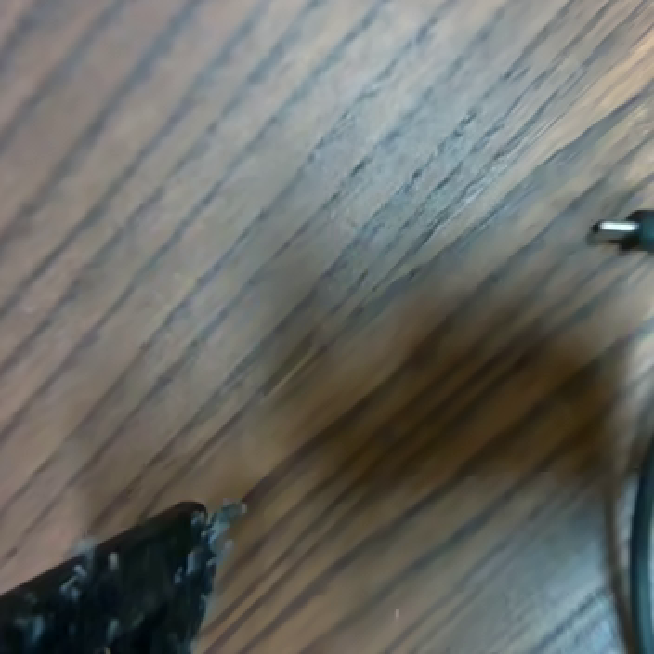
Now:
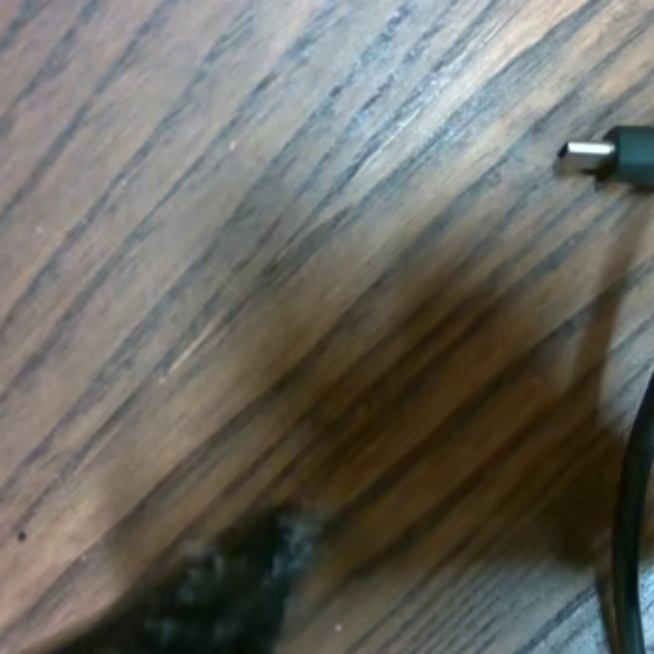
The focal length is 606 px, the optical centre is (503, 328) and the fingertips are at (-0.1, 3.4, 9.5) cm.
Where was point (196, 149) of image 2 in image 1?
[303, 216]
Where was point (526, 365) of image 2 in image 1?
[560, 394]
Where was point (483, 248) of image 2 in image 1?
[530, 298]
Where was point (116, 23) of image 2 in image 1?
[250, 117]
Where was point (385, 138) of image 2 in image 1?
[453, 211]
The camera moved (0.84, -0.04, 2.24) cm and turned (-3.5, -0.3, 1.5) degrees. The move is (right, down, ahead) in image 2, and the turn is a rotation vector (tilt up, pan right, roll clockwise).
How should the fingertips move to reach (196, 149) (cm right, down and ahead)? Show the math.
In image 1: (303, 216)
Lens distortion: small
With the camera's turn undone = (303, 216) rotated by (3.5, 0.3, -1.5) degrees = (301, 183)
Parallax in x = 301 - 196 = 105 px
Pixels from centre = 301 - 503 = -202 px
Depth = (focal length * move right - pixels from centre * move ahead) / parallax = (606 * 0.84 - (-202) * 2.24) / 105 = (509.04 - (-452.48)) / 105 = 961.52 / 105 = 9.2 cm
Right of the camera = (x - centre x) * depth / focal length = (196 - 503) * 9.2 / 606 = -4.7 cm
Down from the camera = (y - centre y) * depth / focal length = (149 - 328) * 9.2 / 606 = -2.7 cm
Offset = (right, down, depth) - fingertips = (-4.7, -2.7, 9.2) - (-0.1, 3.4, 9.5) = (-4.6, -6.1, -0.3) cm
Would the fingertips close on that exact spot? no
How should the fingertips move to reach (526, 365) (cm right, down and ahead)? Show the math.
In image 1: (560, 394)
Lens distortion: small
With the camera's turn undone = (560, 394) rotated by (3.5, 0.3, -1.5) degrees = (564, 355)
Parallax in x = 564 - 526 = 38 px
Pixels from centre = 564 - 503 = 61 px
Depth = (focal length * move right - pixels from centre * move ahead) / parallax = (606 * 0.84 - 61 * 2.24) / 38 = (509.04 - 136.64) / 38 = 372.4 / 38 = 9.8 cm
Right of the camera = (x - centre x) * depth / focal length = (526 - 503) * 9.8 / 606 = 0.4 cm
Down from the camera = (y - centre y) * depth / focal length = (365 - 328) * 9.8 / 606 = 0.6 cm
Offset = (right, down, depth) - fingertips = (0.4, 0.6, 9.8) - (-0.1, 3.4, 9.5) = (0.5, -2.8, 0.3) cm
Would the fingertips close on that exact spot? no
